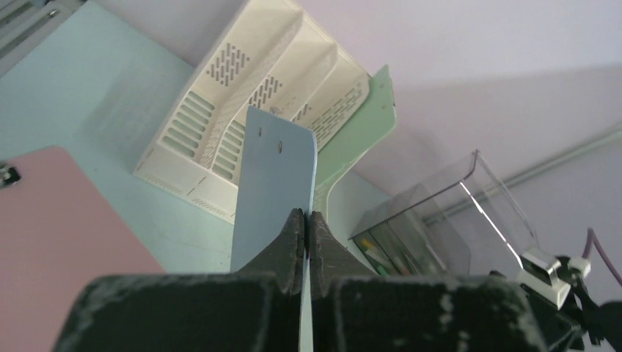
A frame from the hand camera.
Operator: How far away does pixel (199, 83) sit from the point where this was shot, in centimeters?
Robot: 63.5 centimeters
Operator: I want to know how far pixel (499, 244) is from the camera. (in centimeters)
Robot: 63.3 centimeters
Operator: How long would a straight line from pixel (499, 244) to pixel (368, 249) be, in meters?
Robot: 0.277 meters
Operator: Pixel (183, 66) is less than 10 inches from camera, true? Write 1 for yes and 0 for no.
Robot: 0
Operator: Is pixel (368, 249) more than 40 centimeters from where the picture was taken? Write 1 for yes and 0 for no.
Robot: 1
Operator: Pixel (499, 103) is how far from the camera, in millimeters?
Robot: 785 millimeters
